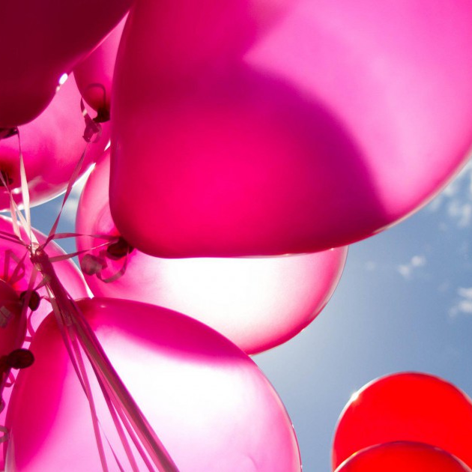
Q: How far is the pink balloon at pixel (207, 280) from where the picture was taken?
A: 37.1 in
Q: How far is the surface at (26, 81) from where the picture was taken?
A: 29.2 in
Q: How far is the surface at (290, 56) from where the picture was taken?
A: 28.2 in
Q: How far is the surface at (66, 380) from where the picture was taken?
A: 31.3 in
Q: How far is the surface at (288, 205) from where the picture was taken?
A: 29.5 in
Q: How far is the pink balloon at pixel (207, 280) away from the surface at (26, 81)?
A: 11.8 in
